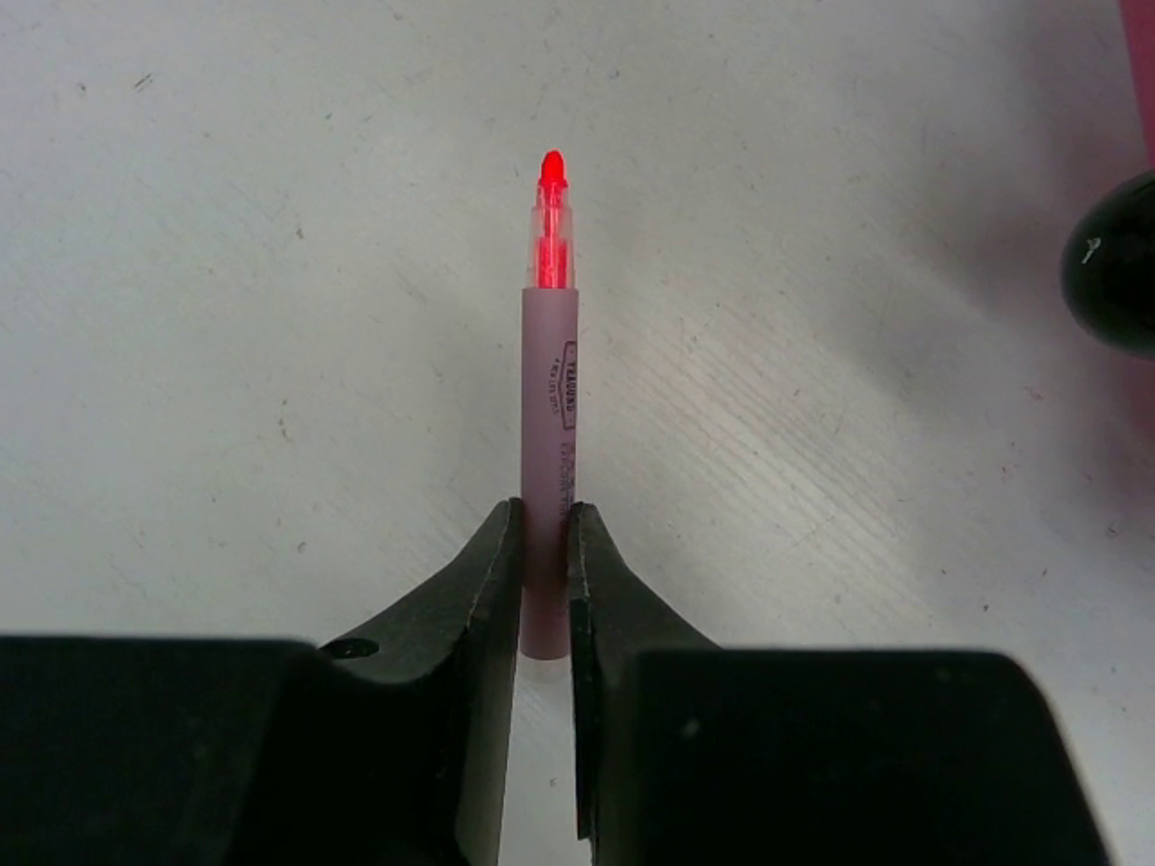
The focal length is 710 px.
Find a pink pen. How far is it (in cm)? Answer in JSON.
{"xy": [551, 296], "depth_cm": 13.2}
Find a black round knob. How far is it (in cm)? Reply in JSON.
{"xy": [1108, 257], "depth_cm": 11.0}
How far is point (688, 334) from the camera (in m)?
0.192
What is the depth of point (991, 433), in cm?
18.5
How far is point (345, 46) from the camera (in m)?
0.201
